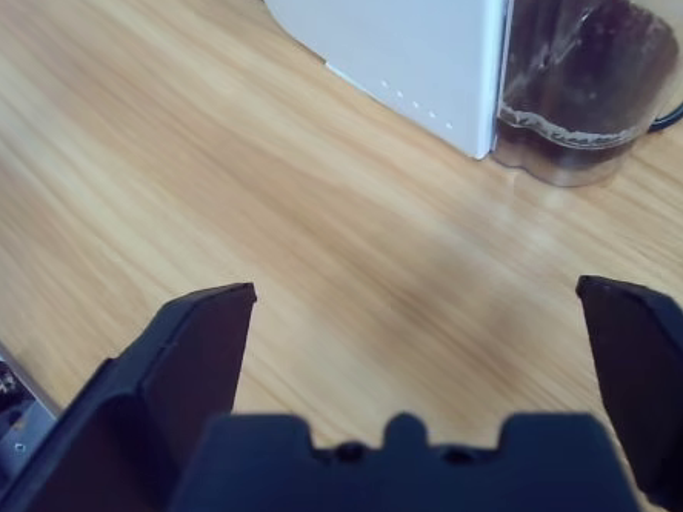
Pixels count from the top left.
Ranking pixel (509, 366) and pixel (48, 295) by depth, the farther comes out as pixel (48, 295).
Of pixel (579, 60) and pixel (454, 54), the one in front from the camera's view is pixel (579, 60).
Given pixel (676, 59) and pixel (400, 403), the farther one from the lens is pixel (400, 403).
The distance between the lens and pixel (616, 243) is 235 millimeters.
